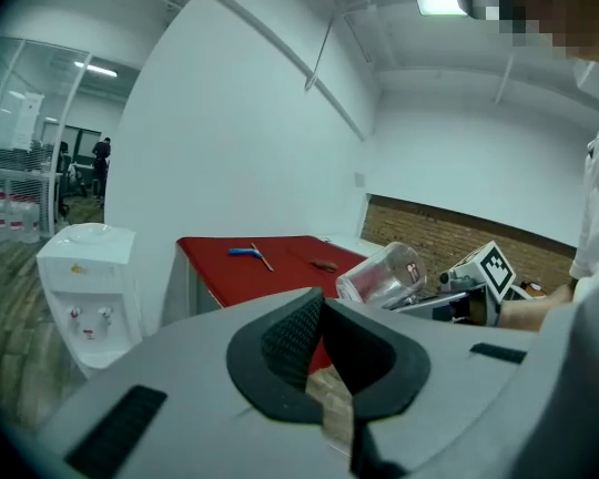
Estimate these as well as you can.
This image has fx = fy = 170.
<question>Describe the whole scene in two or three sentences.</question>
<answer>A gripper with dark jaws points into a bright indoor room with white walls, towards a table with a red top. A blue-handled tool and a clear container can be seen, along with a white block bearing a black-and-white square marker. A white water dispenser stands to the left, and a person is visible in the background beyond a glass partition.</answer>
<question>which of the spot at x=292, y=266 and the spot at x=363, y=141 does the camera see from farther away</question>
<answer>spot at x=363, y=141</answer>
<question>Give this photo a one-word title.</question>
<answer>Workspace</answer>
<question>Determine whether the spot located at x=383, y=277 is located at a distance greater than 10 cm from the camera. Write 1 for yes and 0 for no.</question>
<answer>1</answer>
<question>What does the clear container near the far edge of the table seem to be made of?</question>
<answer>Clear plastic or glass</answer>
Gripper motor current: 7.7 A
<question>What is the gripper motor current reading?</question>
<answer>The gripper motor current reads 7.7 A.</answer>
<question>Looking at this photo, what's the depth of the spot at x=425, y=191 in cm? A rough figure will do. Number only.</question>
<answer>171</answer>
<question>What depth would a depth sensor at the camera report for the spot at x=189, y=138 in cm? A rough figure will do. Number only.</question>
<answer>70</answer>
